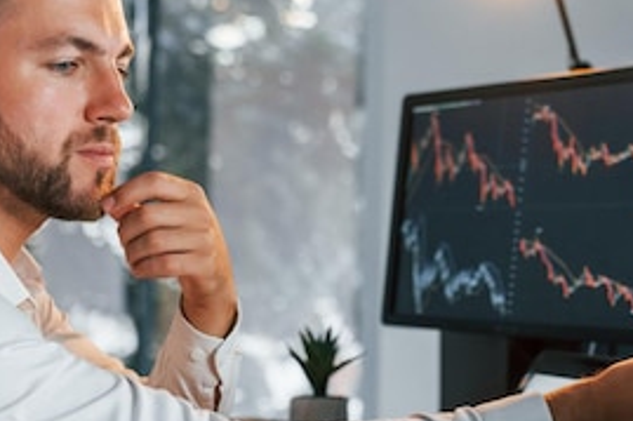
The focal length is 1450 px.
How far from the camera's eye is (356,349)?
4864 millimetres

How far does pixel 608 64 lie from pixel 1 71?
2422 mm

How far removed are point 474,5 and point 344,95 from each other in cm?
153

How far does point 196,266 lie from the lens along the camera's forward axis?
173 centimetres

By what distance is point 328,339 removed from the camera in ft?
6.73

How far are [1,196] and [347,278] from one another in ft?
12.0

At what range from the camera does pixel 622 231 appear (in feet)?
5.63

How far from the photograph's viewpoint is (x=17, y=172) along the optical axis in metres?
1.47

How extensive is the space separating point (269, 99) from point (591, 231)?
3.40m

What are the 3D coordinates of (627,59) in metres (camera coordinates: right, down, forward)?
(0.79, -0.38, 3.66)

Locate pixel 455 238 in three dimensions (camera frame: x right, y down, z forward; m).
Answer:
(0.19, 0.04, 2.01)

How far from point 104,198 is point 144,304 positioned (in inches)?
136

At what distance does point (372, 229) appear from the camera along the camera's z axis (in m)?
3.71

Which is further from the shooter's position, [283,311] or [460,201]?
[283,311]

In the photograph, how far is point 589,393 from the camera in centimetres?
123

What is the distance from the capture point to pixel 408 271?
2.12m

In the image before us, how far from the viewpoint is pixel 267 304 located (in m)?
5.03

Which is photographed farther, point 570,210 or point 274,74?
point 274,74

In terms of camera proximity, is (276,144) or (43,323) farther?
(276,144)

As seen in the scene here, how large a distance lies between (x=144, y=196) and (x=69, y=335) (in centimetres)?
28

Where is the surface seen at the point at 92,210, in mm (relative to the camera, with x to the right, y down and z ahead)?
(-233, 0, 1540)
